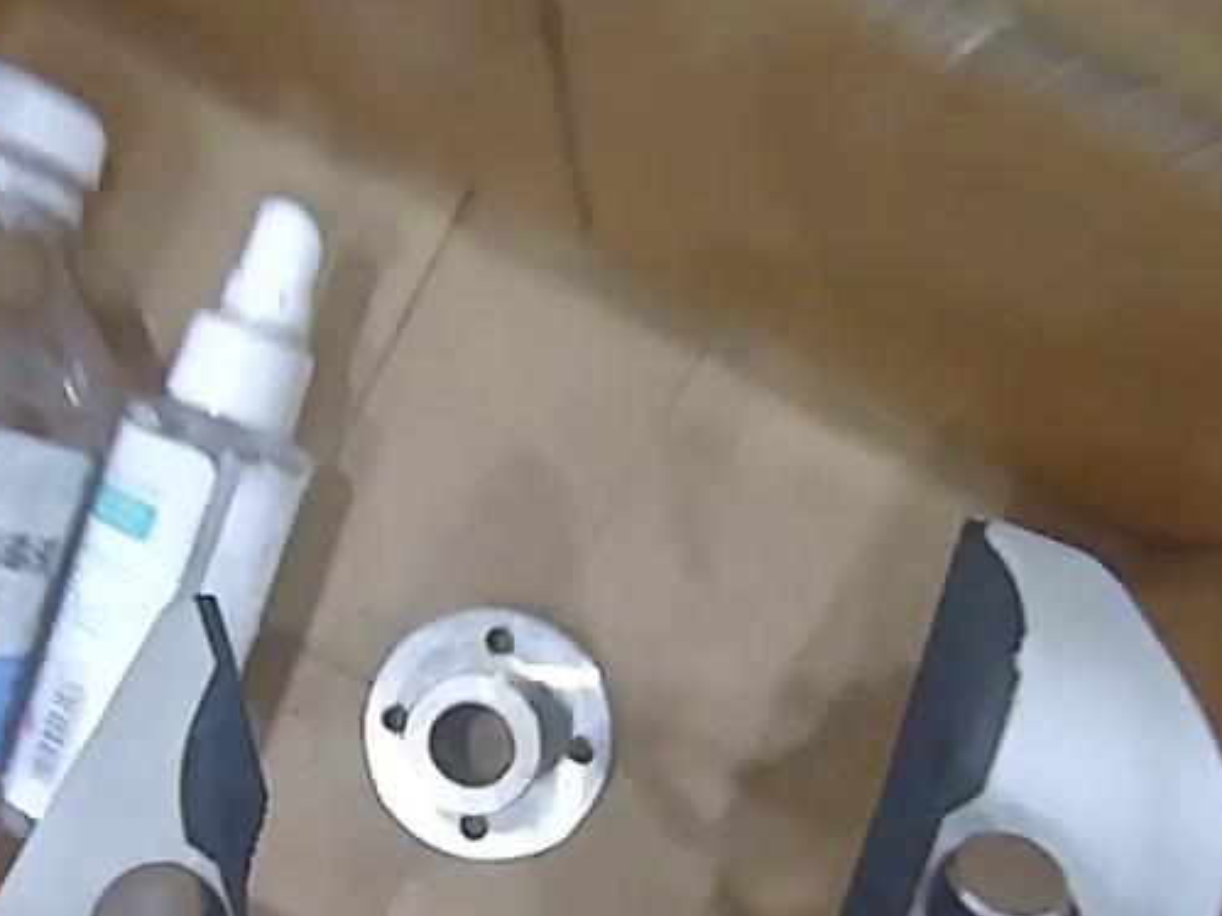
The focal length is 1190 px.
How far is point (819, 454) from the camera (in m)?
0.26
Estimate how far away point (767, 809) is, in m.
0.27
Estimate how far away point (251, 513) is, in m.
0.24
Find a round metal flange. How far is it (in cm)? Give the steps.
Pixel: (486, 728)
Edges: (487, 608), (487, 858)
Span in the image = 858 - 608 = 250 px
Actual span: about 5.6 cm
Distance = focal length * actual span / span in the image = 1190 * 5.6 / 250 = 26.7 cm
